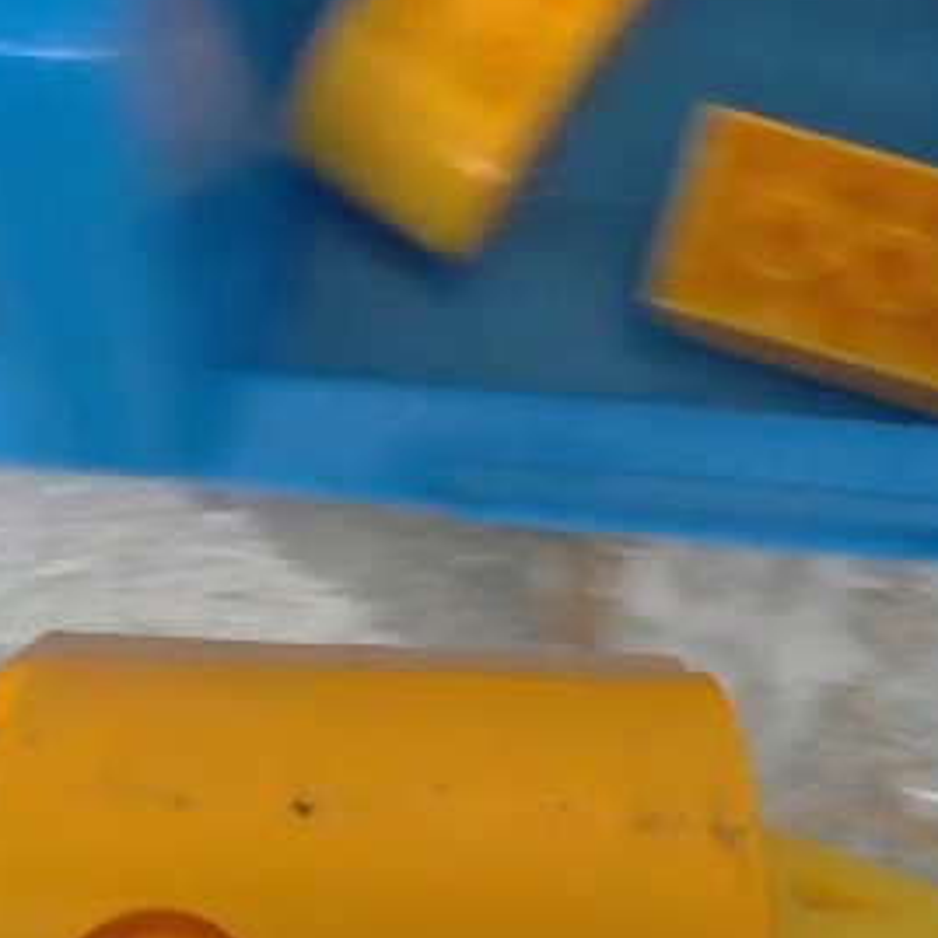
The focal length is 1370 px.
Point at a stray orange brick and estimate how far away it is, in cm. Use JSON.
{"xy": [932, 288], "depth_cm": 19.8}
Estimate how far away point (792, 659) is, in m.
0.217
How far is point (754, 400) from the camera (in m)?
0.215
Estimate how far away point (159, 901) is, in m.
0.069
